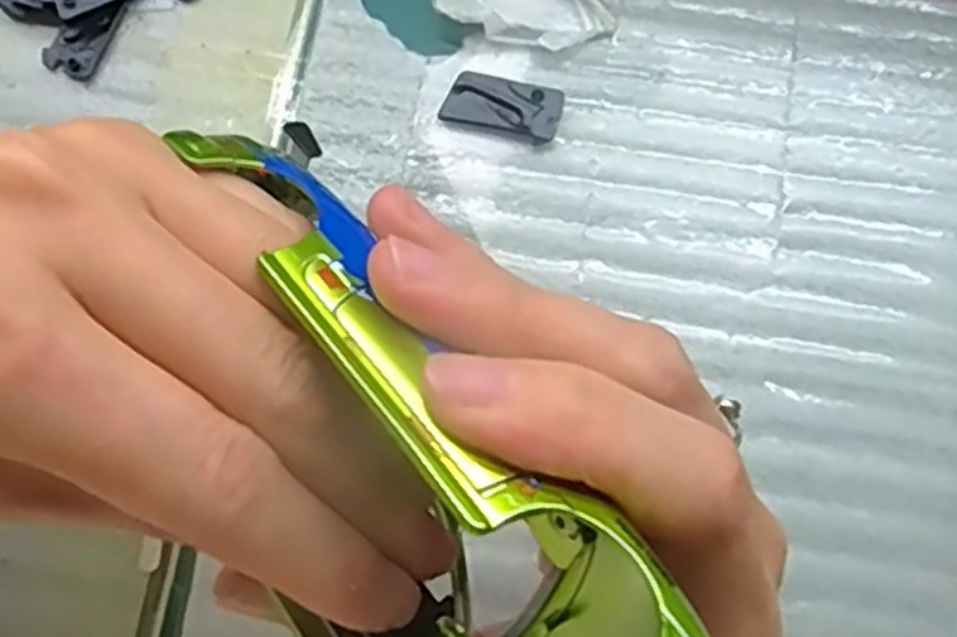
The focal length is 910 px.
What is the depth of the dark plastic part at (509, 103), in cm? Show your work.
Endpoints: (446, 95), (560, 120)
True span ~ 3.4 cm
Span in the image = sqrt((560 - 446)**2 + (120 - 95)**2) = 117 px
Depth = focal length * true span / span in the image = 910 * 3.4 / 117 = 26.4 cm
